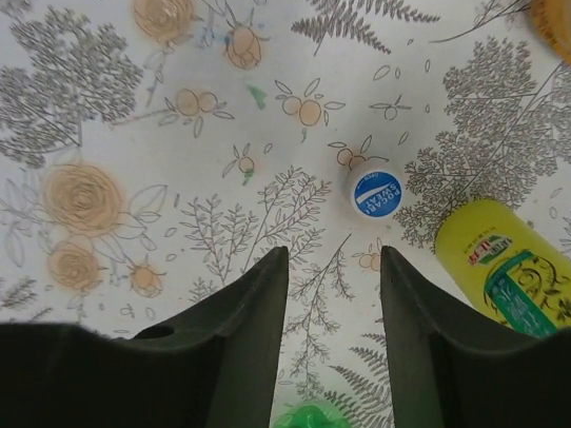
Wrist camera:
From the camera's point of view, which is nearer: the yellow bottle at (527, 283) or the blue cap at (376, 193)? The yellow bottle
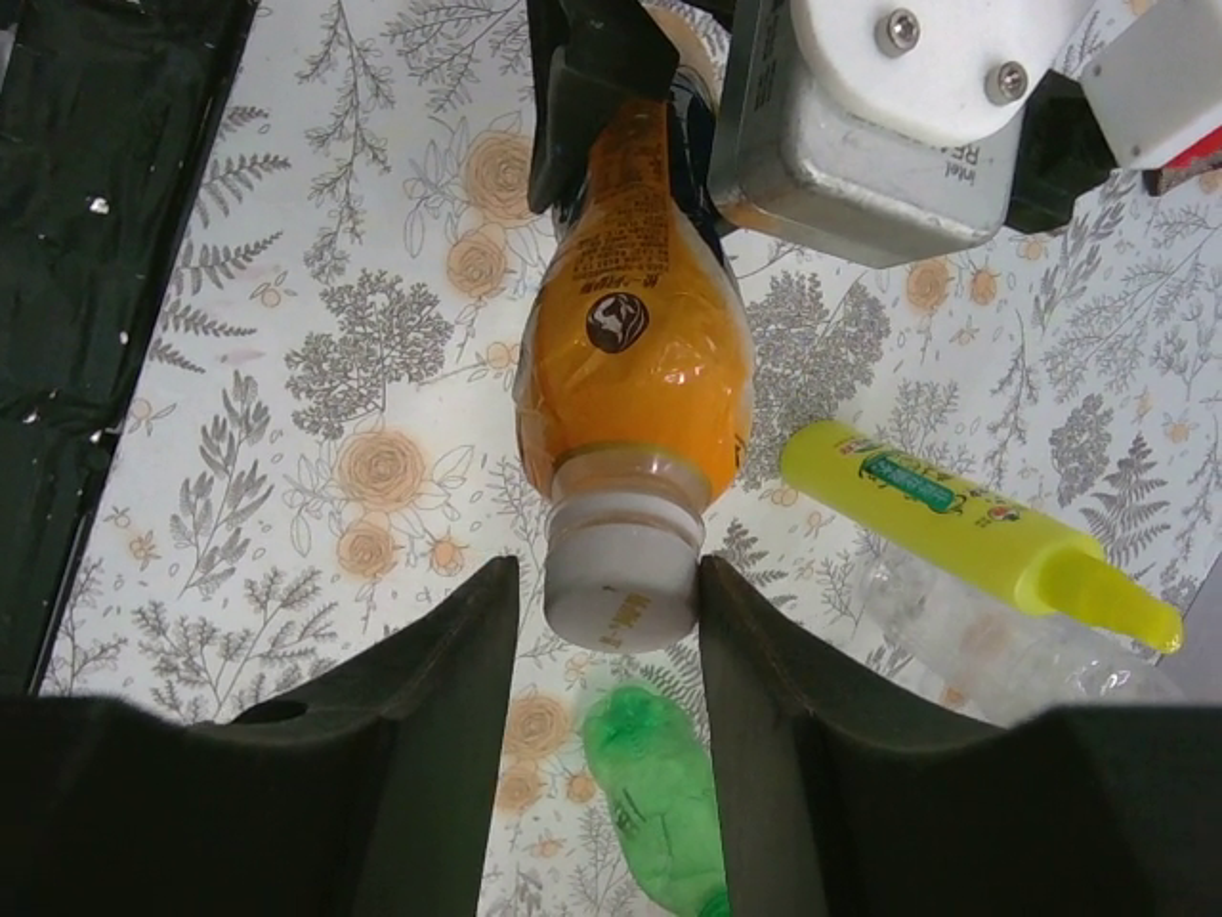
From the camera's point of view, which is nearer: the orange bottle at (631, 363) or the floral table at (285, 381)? The orange bottle
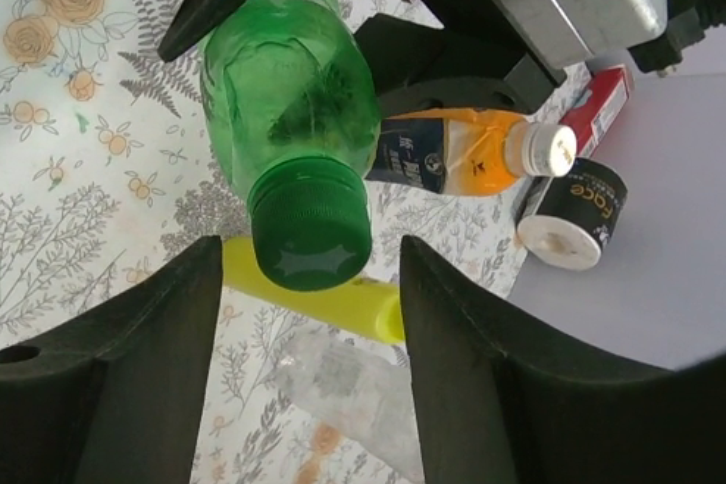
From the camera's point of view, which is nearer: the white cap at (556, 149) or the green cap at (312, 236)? The green cap
